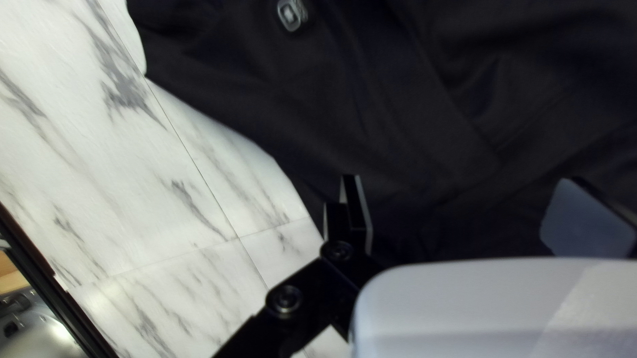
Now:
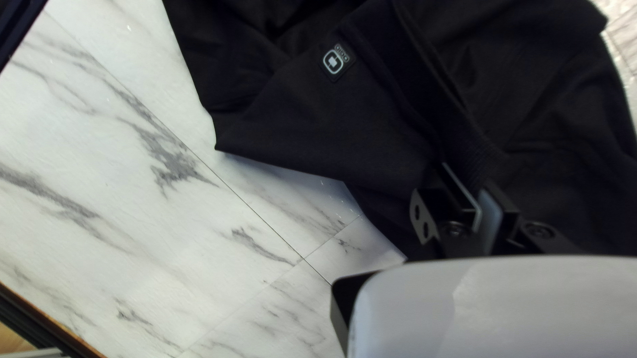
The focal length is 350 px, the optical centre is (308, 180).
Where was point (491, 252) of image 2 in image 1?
on the gripper
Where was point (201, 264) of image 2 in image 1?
[136, 203]
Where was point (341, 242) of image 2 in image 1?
[281, 236]
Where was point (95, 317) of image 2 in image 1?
[34, 213]
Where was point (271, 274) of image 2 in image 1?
[202, 240]
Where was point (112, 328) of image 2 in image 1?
[48, 230]
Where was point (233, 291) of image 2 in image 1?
[162, 241]
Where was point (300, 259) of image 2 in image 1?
[234, 236]
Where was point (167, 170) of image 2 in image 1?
[117, 92]
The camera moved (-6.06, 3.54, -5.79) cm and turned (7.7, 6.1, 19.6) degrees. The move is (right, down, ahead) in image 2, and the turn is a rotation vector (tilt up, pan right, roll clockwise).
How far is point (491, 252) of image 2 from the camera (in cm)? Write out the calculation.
In image 1: it moves with the camera, so can't triangulate
Estimated depth ≈ 12.5 cm
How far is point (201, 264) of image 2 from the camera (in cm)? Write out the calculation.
In image 1: (136, 203)
Lens distortion: small
With the camera's turn undone = (136, 203) rotated by (-7.7, -6.1, -19.6) degrees = (110, 322)
Shift in x = 110 − 201 = -91 px
Pixels from centre = 110 − 308 = -198 px
Depth = (focal length × move right − pixels from centre × move ahead) / shift = (350 × (-6.06) − (-198) × (-5.79)) / (-91) = (-2121 − 1146.42) / (-91) = -3267.42 / (-91) = 35.9 cm
